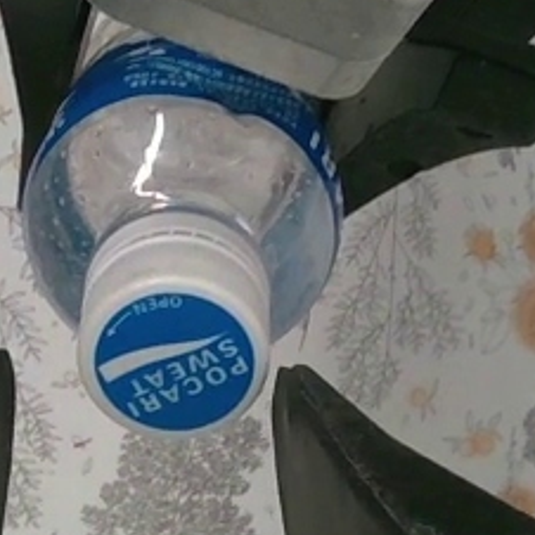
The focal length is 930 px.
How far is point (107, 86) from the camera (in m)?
0.17
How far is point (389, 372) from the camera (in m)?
0.48
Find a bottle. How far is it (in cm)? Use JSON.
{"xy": [183, 202], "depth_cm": 15.6}
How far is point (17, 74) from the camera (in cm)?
21.5
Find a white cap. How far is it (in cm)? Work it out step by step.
Position in the image: (173, 344)
Edges: (173, 211), (173, 434)
Apparent size = 434 - 211 = 223 px
True size: about 3.5 cm
Distance = focal length * true size / apparent size = 930 * 3.5 / 223 = 14.6 cm
